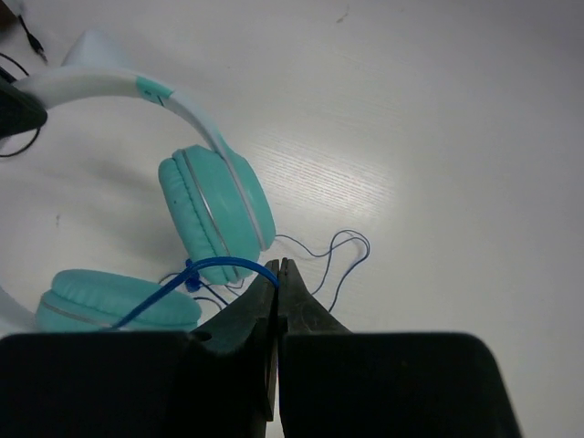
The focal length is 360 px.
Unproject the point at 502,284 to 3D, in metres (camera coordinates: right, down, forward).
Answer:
(0.253, 0.076, 0.433)

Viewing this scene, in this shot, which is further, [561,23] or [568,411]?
[561,23]

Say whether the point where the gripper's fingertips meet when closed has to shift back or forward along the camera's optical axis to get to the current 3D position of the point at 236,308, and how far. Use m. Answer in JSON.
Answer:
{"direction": "back", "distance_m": 0.056}

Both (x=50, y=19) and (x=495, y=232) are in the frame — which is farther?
(x=495, y=232)

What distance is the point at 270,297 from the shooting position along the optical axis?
0.338 feet

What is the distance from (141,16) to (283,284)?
1.305ft

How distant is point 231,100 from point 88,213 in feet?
0.624

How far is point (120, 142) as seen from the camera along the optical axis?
0.373m

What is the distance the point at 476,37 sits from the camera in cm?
45.5

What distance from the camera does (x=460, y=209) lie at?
432mm

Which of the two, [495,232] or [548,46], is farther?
[548,46]

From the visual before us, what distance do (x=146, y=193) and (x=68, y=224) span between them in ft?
0.265

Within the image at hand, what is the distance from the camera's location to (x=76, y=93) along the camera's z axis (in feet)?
0.714

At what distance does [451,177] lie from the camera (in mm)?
433

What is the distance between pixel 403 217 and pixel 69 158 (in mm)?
365

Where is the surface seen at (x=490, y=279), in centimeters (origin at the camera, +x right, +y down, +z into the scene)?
(23.7, 7.0, 43.1)

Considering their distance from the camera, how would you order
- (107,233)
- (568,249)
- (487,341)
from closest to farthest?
(107,233) < (487,341) < (568,249)

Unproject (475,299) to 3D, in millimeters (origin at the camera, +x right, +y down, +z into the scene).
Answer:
(217, 93, 426)

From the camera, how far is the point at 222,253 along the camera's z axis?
203 mm

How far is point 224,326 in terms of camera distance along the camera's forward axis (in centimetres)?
8.2

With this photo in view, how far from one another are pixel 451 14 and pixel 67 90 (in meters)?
0.451

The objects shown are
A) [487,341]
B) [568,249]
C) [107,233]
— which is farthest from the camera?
[568,249]

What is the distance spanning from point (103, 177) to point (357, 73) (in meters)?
0.305

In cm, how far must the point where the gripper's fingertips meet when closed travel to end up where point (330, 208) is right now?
26.3

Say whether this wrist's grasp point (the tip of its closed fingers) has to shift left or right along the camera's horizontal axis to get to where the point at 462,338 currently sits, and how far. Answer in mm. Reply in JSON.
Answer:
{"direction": "right", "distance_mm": 21}

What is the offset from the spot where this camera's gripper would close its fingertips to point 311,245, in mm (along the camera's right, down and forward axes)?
(25, 8, 250)

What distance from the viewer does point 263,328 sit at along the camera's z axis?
8.2 cm
